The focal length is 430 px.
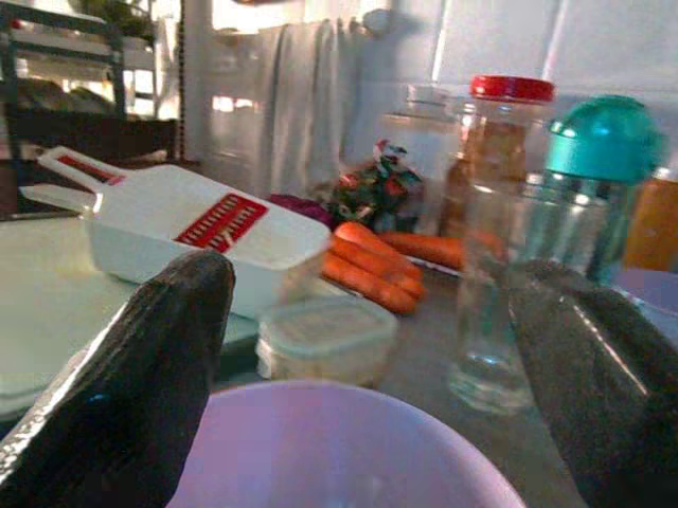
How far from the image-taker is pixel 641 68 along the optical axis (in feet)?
1.750

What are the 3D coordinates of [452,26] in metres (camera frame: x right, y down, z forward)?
(0.189, -0.365, 0.704)

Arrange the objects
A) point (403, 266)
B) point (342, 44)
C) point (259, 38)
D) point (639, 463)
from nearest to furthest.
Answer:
1. point (639, 463)
2. point (403, 266)
3. point (342, 44)
4. point (259, 38)

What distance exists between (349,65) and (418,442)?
2.608ft

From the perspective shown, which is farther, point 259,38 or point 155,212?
point 259,38

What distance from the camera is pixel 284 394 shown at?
0.182 meters

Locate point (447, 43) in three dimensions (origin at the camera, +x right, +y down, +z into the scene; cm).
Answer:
(18.3, -34.2, 71.4)

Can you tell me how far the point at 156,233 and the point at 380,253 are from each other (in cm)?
22.7

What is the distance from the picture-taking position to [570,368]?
73 millimetres

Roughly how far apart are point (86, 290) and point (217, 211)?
120mm

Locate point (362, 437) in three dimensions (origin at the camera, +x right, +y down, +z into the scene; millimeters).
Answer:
(10, 78, 178)

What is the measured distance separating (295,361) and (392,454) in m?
0.099

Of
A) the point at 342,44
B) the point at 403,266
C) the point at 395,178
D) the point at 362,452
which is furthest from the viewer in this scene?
the point at 342,44

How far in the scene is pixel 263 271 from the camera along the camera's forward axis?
1.016 feet

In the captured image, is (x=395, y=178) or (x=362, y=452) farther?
(x=395, y=178)

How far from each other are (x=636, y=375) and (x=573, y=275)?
26 mm

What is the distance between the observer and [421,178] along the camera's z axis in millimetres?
626

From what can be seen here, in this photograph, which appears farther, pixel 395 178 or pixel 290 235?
pixel 395 178

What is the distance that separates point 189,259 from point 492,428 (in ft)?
0.799

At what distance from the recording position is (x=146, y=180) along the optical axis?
405mm

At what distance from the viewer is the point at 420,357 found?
336 millimetres

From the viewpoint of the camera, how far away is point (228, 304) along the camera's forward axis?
0.095 m

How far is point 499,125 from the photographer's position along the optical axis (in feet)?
1.794
